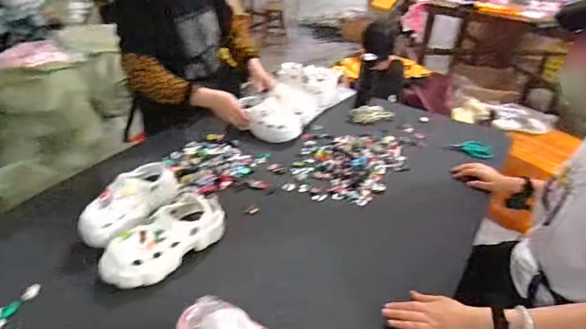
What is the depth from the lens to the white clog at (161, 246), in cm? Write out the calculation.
Edge pixels: (102, 280), (220, 204)
Actual span across the line of sight ~ 30.0 cm
Span in pixels = sqrt((220 - 102)**2 + (280 - 204)**2) = 140 px
Focal length ~ 420 px
Depth = focal length * actual span / span in pixels = 420 * 30.0 / 140 = 90.0 cm
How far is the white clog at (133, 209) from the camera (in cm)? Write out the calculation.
Edge pixels: (79, 235), (172, 171)
Actual span across the line of sight ~ 27.0 cm
Span in pixels = sqrt((172 - 79)**2 + (235 - 171)**2) = 113 px
Depth = focal length * actual span / span in pixels = 420 * 27.0 / 113 = 100.4 cm
